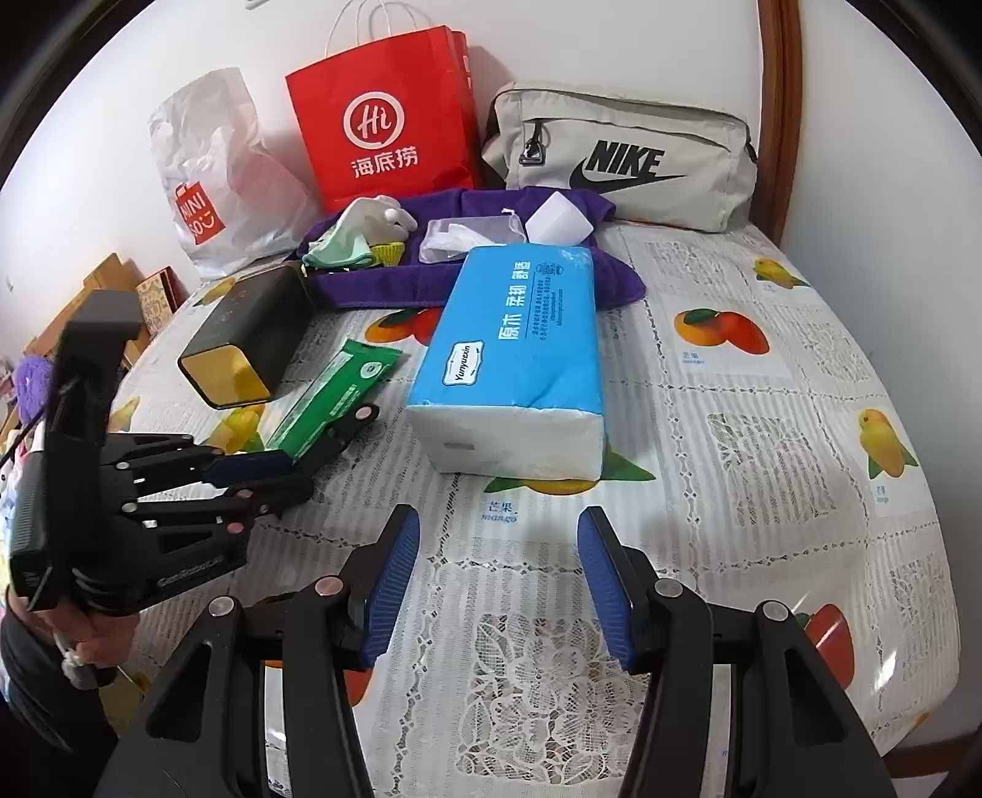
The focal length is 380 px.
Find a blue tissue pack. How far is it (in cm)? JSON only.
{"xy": [506, 397], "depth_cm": 15.8}
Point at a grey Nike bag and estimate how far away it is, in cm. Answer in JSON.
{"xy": [666, 162], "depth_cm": 33.8}
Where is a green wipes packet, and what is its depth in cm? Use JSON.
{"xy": [359, 364], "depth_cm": 26.5}
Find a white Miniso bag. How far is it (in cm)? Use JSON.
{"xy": [240, 209], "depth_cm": 36.9}
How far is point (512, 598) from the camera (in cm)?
15.6
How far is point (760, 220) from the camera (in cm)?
49.2
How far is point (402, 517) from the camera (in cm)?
11.0
